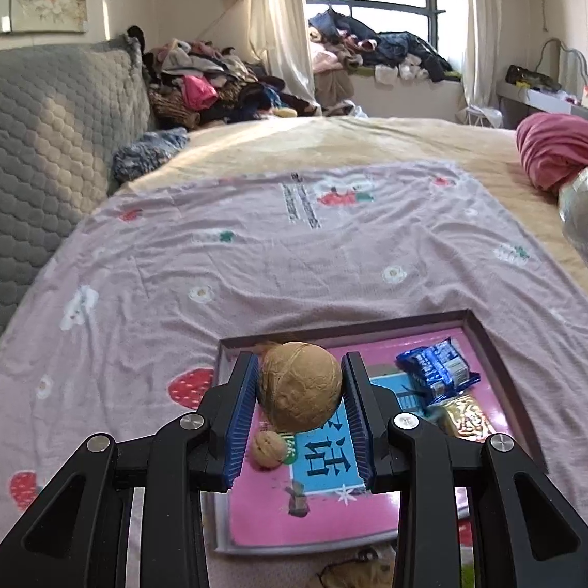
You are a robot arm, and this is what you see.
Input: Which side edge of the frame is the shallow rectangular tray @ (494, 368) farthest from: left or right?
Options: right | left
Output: left
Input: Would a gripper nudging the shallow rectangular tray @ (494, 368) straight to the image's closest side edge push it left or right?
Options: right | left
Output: right
